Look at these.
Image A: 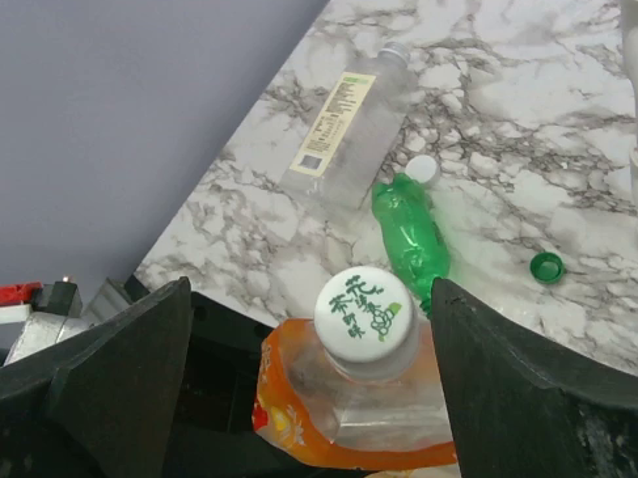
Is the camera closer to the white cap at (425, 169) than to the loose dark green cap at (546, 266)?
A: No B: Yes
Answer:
A
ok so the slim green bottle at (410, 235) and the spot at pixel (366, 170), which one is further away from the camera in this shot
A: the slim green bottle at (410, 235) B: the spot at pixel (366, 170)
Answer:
B
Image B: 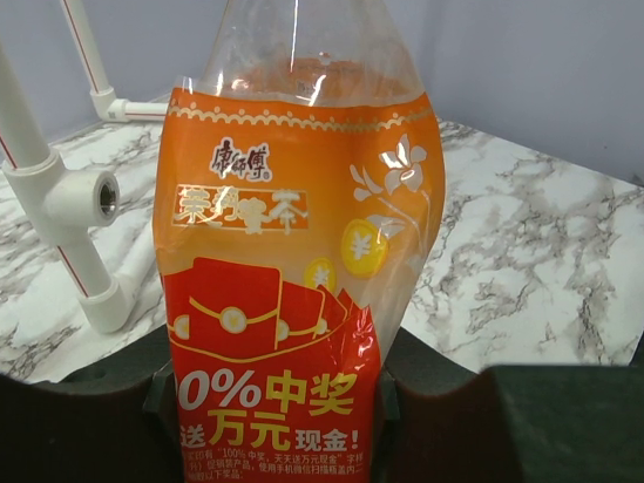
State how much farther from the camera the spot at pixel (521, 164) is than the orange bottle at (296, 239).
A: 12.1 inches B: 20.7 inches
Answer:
B
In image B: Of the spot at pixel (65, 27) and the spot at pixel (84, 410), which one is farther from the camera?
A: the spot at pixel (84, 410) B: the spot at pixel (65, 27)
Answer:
B
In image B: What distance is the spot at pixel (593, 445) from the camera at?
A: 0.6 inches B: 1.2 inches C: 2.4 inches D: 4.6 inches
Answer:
B
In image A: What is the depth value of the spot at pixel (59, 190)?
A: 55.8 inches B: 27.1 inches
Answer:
B
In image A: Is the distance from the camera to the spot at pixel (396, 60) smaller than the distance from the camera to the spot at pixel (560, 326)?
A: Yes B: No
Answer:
B
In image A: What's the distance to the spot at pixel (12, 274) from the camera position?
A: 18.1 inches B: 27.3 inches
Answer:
B
